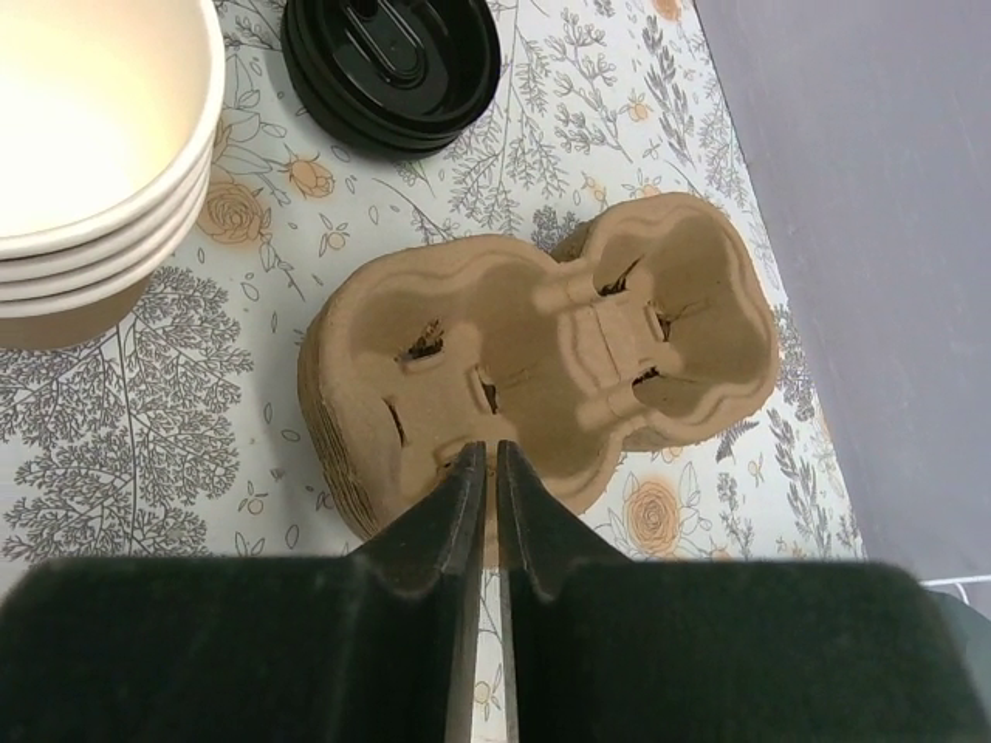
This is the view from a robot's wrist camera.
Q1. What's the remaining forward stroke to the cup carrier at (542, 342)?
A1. 0.077 m

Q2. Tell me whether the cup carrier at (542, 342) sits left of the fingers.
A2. nope

